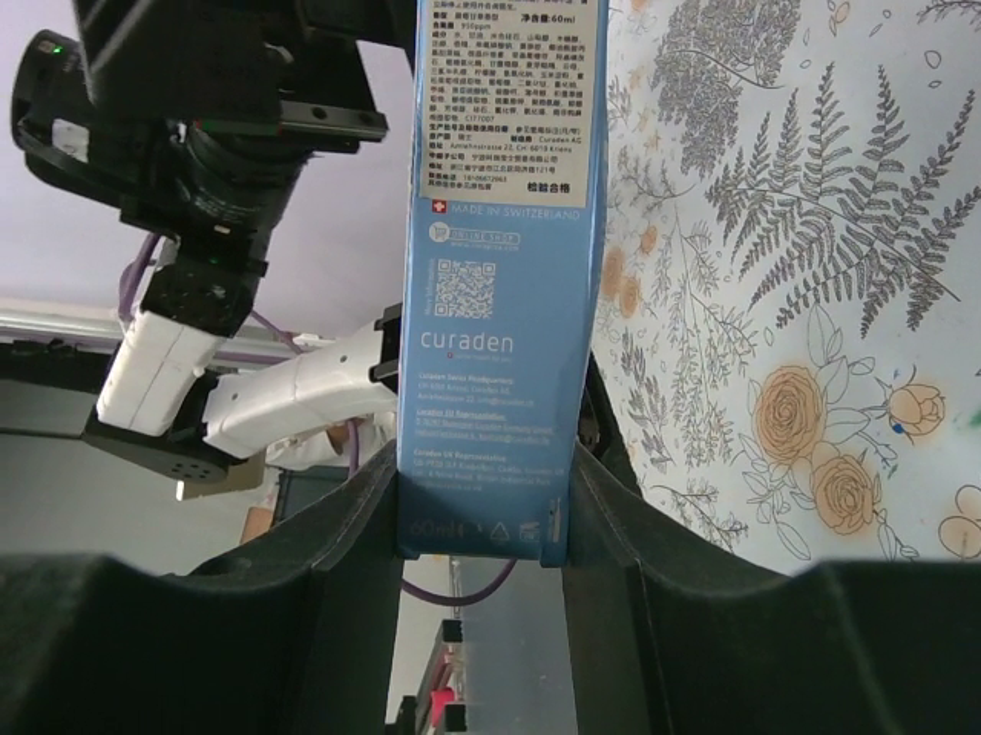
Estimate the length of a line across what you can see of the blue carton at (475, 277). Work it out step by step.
Physical size ≈ 3.7 cm
Endpoints: (406, 274), (596, 284)
Size in pixels = √((596 − 406)² + (284 − 274)²) = 190 px
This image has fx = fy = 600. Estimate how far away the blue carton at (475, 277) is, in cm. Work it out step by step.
Depth = focal length × physical size ÷ size in pixels = 600 × 3.7 ÷ 190 = 11.7 cm
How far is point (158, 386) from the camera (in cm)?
44.3
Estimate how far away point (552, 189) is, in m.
0.118
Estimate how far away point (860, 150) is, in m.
0.216
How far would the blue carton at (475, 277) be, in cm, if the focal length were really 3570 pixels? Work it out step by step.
Depth = focal length × physical size ÷ size in pixels = 3570 × 3.7 ÷ 190 = 69.5 cm
